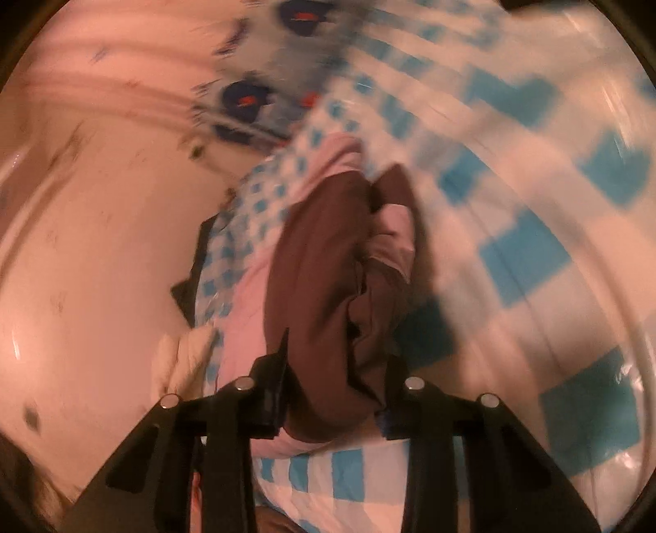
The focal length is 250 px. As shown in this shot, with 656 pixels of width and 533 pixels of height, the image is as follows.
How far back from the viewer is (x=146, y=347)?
31.22 inches

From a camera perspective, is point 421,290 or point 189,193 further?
point 189,193

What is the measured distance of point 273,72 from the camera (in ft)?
2.43

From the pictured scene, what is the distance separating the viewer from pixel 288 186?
79.5 centimetres

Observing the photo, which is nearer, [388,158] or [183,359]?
[388,158]

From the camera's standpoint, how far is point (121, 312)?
785 mm

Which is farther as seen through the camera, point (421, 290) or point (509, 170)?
point (421, 290)

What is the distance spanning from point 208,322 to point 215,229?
1.369 ft

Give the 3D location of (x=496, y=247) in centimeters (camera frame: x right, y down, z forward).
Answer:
(12.4, -2.0, 15.7)

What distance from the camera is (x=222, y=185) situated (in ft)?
4.30

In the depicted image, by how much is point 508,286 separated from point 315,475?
0.972 ft

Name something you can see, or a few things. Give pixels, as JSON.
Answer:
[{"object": "bunched brown garment", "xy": [324, 294]}]

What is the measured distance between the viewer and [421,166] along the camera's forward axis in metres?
0.27

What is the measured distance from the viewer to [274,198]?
84.0 cm

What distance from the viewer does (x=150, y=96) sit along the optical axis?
0.71m

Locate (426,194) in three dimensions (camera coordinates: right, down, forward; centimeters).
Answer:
(10.6, -8.8, 25.2)

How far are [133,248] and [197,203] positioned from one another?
502 mm

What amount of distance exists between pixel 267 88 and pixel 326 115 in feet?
1.45
